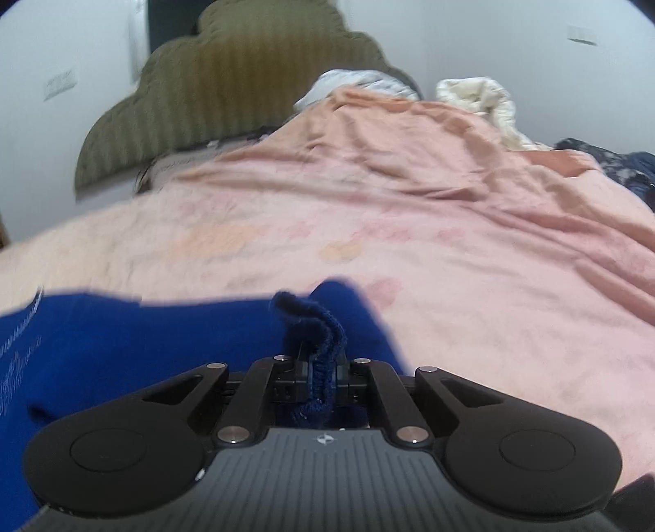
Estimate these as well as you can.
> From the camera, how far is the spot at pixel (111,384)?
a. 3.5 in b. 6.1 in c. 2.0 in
b. 6.1 in
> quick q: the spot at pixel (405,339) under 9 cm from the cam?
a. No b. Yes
a. No
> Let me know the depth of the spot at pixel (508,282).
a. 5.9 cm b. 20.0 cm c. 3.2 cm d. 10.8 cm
b. 20.0 cm
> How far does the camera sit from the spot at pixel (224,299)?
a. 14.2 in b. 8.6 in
b. 8.6 in
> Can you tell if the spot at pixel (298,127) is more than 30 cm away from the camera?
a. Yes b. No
a. Yes
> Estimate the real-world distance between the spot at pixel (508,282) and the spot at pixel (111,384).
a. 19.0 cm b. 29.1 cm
b. 29.1 cm
